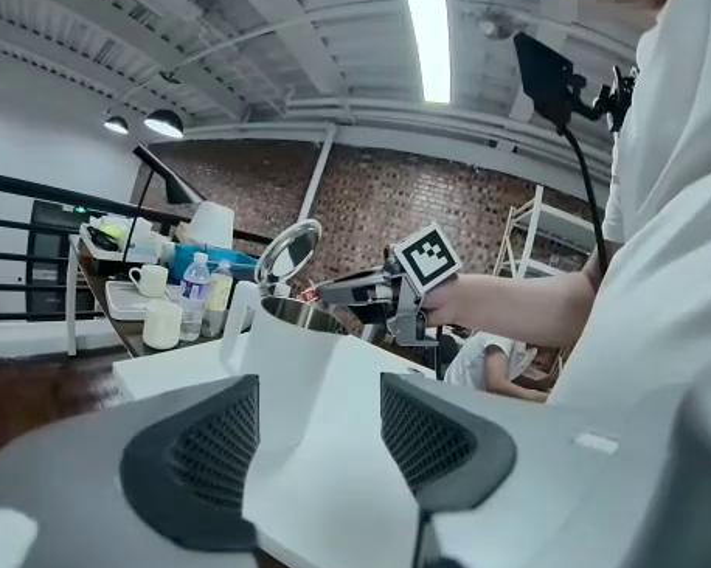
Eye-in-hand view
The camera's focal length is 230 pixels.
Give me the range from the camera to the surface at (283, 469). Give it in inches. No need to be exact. 12 in
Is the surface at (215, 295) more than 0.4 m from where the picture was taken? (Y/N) Y
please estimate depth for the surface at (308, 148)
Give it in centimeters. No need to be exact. 277 cm
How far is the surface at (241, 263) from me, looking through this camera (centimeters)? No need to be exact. 121 cm
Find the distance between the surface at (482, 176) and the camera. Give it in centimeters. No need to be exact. 220 cm
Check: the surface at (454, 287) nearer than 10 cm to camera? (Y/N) N
